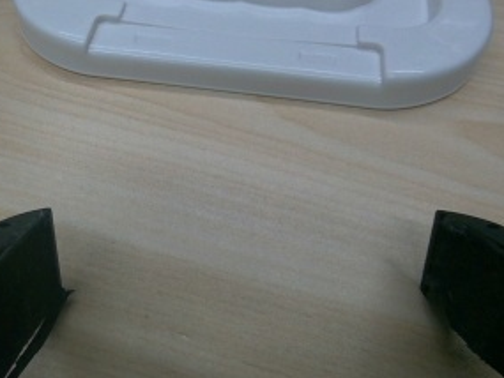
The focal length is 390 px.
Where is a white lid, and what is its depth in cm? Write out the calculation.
Position in the image: (257, 39)
Endpoints: (30, 47), (483, 47)
Span in pixels = 483 - 30 = 453 px
True span ~ 15.0 cm
Distance from the camera = focal length * true span / span in pixels = 390 * 15.0 / 453 = 12.9 cm
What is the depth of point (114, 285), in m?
0.10
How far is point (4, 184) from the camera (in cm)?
11.3
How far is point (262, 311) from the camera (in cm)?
9.6
